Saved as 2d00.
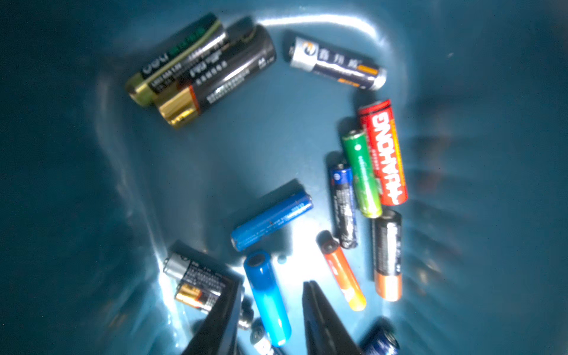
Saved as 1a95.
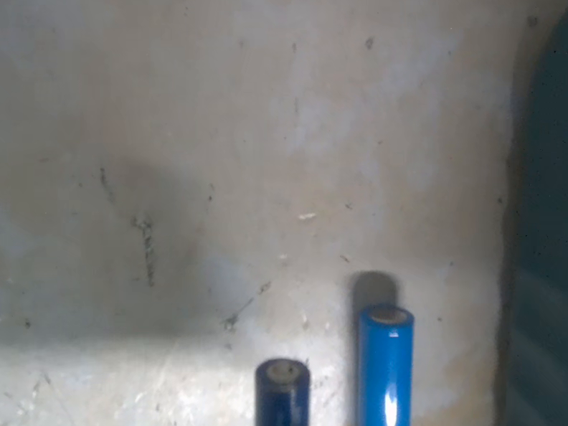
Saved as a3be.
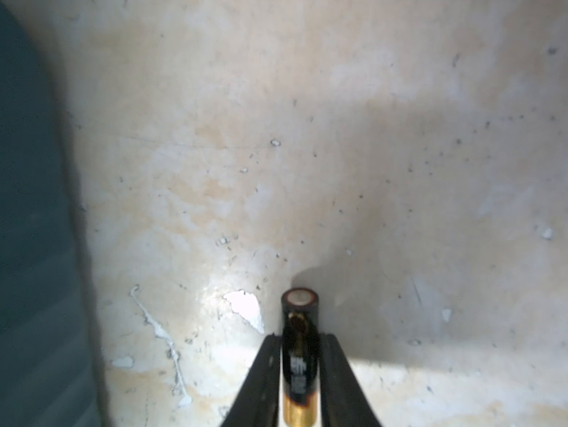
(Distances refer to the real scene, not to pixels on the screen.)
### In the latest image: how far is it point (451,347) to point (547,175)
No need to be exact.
I'd say 67 mm.

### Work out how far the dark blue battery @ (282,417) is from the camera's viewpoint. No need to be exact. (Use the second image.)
Approximately 84 mm.

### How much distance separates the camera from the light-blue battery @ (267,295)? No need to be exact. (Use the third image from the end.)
The camera is 101 mm from the light-blue battery @ (267,295).

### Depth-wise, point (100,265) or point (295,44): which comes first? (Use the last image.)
Point (295,44) is nearer the lens.

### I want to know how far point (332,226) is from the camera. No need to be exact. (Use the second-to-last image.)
Depth: 124 mm.

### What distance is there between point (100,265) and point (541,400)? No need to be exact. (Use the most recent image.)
approx 184 mm

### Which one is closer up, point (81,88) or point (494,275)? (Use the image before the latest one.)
Point (81,88), I think.

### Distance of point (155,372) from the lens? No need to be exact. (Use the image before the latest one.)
Roughly 124 mm.

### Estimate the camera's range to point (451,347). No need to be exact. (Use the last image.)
Around 96 mm.

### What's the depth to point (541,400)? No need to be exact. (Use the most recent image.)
Roughly 96 mm from the viewpoint.

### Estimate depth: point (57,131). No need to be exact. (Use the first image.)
Close to 68 mm.

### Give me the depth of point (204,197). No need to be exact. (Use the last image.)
Approximately 93 mm.

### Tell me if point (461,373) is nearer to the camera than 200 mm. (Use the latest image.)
Yes

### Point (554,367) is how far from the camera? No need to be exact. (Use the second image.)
Close to 109 mm.

